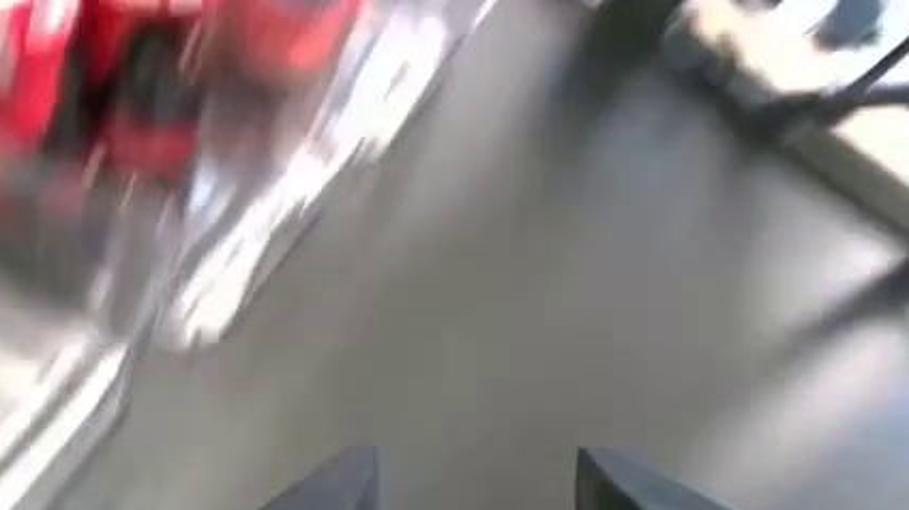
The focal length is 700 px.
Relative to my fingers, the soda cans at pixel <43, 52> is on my left.
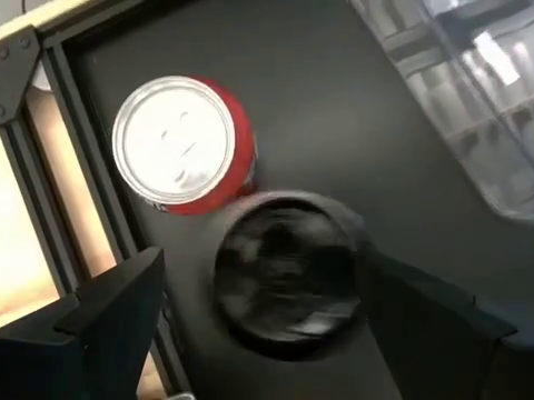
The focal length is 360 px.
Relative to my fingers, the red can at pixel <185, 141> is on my left.
